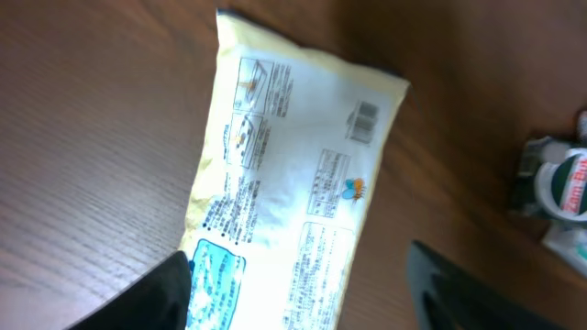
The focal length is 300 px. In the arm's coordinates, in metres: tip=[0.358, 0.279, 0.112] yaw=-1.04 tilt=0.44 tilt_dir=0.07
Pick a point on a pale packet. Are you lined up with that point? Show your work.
Pale packet: pixel (285, 174)
Where the gripper would land: (260, 212)
Offset right in the image: about 0.016 m
Offset up in the image: about 0.024 m
Image right, in the arm's axes = (cos(yaw), sin(yaw)) = (cos(-1.04), sin(-1.04)) = (0.506, -0.862)
Image up, in the arm's axes = (-sin(yaw), cos(yaw)) = (0.862, 0.506)
Move = offset right * image right + offset up * image up = 0.016 * (0.506, -0.862) + 0.024 * (0.862, 0.506) = (0.029, -0.002) m
Target = tip + move = (0.358, 0.279) + (0.029, -0.002) = (0.387, 0.277) m
Distance to move = sqrt(0.029^2 + (-0.002)^2) = 0.029 m
Lined up (within 0.02 m)? 0.029 >= 0.02, so no
